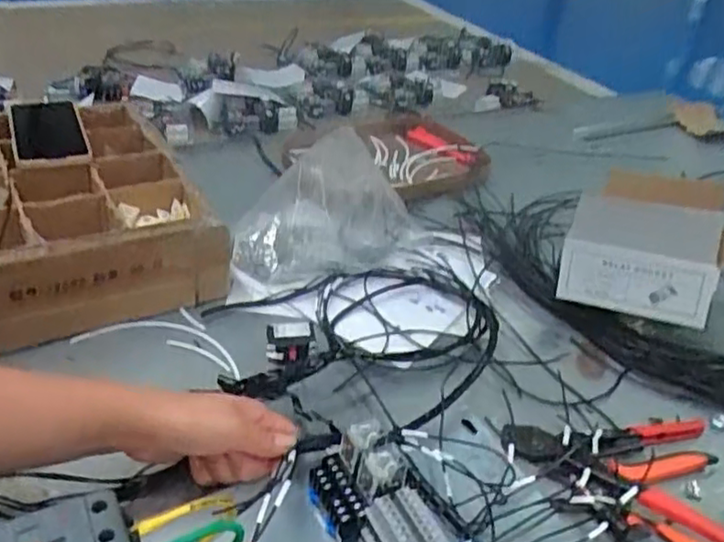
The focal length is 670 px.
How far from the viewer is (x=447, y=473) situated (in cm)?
53.2

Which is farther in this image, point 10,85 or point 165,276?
point 10,85

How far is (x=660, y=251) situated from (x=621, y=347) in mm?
111

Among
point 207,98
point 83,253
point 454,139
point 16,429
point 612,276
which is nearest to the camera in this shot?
point 16,429

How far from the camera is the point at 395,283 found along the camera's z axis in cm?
77.5

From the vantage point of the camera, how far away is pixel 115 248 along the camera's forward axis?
633mm

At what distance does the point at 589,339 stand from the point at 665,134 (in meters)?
0.834

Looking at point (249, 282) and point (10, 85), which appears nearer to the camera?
point (249, 282)

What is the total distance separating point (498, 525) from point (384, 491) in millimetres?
99

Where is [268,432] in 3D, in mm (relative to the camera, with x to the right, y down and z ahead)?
(-74, 128, 528)

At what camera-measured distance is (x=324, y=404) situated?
629 millimetres

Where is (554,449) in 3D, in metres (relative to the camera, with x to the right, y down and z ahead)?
(0.170, 0.158, 0.591)

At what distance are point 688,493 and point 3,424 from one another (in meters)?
0.541

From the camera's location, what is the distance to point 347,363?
25.43 inches

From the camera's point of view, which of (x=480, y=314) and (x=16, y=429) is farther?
(x=480, y=314)

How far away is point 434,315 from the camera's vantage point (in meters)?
0.733

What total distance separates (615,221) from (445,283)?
0.637ft

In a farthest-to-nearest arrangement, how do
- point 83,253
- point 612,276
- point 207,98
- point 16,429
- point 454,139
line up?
point 207,98
point 454,139
point 612,276
point 83,253
point 16,429

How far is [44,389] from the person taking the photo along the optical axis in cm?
42.7

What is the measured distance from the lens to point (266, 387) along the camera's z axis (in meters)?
0.574

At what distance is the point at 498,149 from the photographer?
1.142 m

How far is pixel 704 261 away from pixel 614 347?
12.7 cm

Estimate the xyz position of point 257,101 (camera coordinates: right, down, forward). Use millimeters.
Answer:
(-372, -603, 2370)
